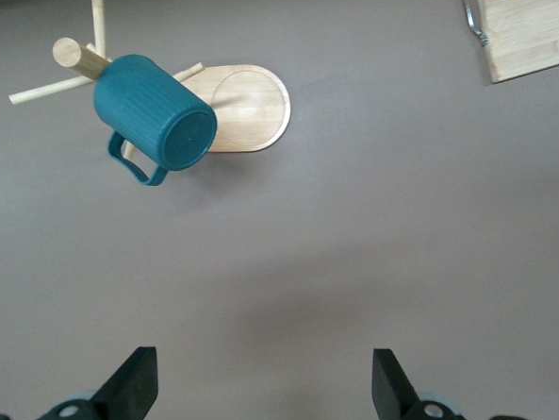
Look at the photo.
pixel (406, 116) depth from viewpoint: 0.589 metres
lens-to-pixel (402, 229) distance: 0.606 metres
distance from camera to pixel (317, 396): 0.640 metres
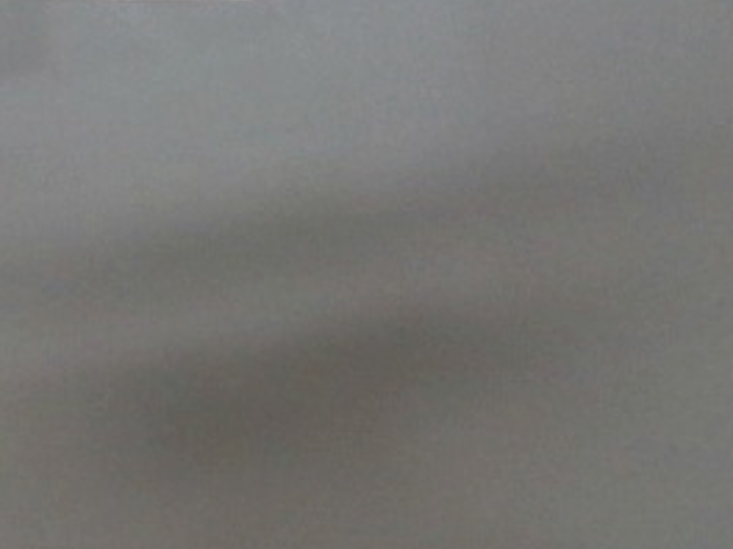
pixel (637, 189) depth from viewpoint: 0.539 metres
lens-to-pixel (109, 428) distance: 0.548 metres
distance from camera to pixel (370, 406): 0.555 metres
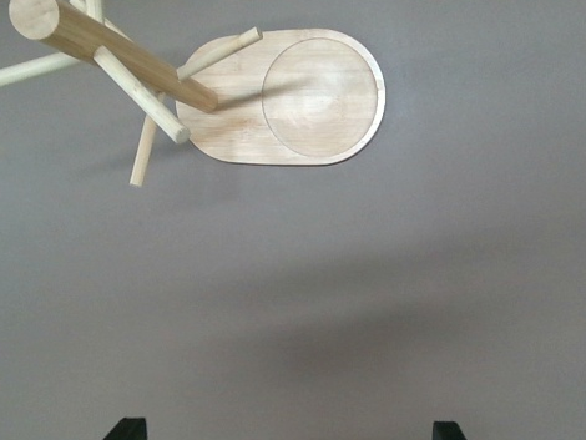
pixel (360, 155) depth from viewpoint: 0.512 metres
lens-to-pixel (5, 95) distance: 0.550 metres
distance from camera to pixel (54, 36): 0.248 metres
